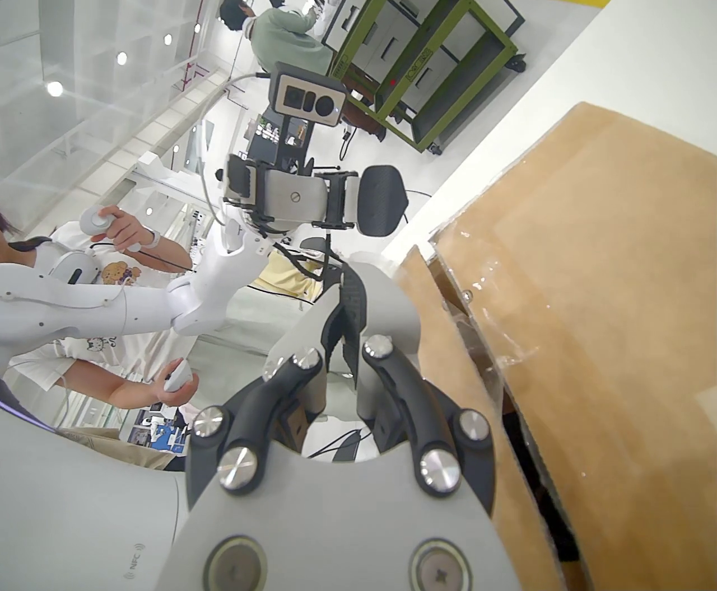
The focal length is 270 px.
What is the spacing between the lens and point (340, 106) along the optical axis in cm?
24.3

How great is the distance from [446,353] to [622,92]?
0.372 metres

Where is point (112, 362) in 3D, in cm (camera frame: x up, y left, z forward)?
(-19.2, 60.0, 65.5)

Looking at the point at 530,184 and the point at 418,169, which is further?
the point at 418,169

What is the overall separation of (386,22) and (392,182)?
59.16 inches

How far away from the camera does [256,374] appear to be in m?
0.727

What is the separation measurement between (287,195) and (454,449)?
21.4cm

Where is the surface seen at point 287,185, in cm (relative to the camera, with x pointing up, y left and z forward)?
(8.5, 5.2, 22.3)

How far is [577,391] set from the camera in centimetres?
9.9

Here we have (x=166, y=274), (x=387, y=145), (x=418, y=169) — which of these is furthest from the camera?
(x=387, y=145)

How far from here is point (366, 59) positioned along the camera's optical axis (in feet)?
4.357

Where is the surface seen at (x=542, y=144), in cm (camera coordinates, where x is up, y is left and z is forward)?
(8.7, -11.7, 15.3)

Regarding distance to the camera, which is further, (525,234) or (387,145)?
(387,145)

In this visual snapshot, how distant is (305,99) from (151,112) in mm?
6409

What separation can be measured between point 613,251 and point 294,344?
5.32 inches

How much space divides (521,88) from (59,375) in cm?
188.7

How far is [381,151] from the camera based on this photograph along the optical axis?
220.5cm

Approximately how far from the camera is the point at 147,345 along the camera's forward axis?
61.0cm

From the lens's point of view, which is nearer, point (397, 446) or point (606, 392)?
point (397, 446)

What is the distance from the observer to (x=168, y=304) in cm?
47.4

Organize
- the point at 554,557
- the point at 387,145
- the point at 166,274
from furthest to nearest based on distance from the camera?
the point at 387,145, the point at 166,274, the point at 554,557

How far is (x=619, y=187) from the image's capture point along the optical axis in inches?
4.32

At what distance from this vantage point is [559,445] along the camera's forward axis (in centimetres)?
9.8
